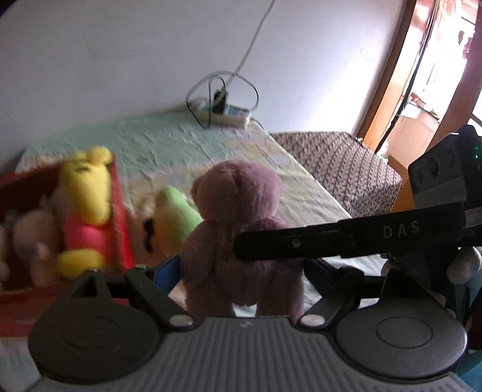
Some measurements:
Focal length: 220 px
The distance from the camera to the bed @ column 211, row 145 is 56.1 centimetres.
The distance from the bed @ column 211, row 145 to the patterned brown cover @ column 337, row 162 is 59.0 centimetres.
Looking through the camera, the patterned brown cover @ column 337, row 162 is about 90.5 centimetres away.
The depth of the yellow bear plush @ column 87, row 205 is 17.6 centimetres.
